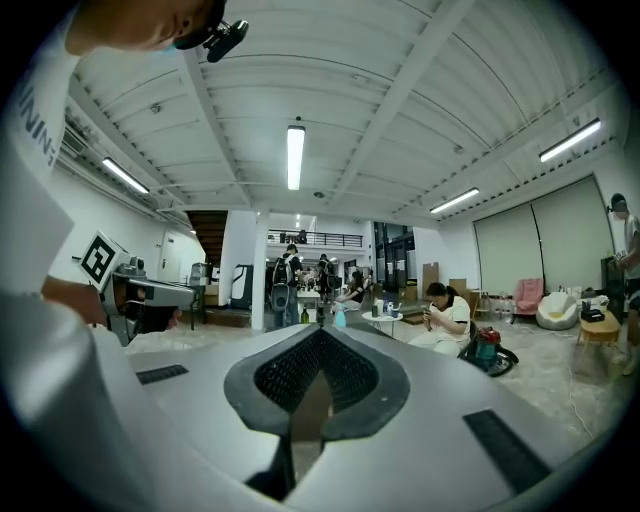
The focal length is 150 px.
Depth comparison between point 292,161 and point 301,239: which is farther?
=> point 301,239
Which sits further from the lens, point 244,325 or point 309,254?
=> point 309,254
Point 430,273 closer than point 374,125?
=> no
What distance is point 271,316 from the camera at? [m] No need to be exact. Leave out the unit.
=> 3.2
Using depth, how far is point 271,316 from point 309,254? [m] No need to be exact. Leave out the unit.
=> 2.4
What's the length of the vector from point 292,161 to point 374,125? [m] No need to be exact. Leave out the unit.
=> 1.1
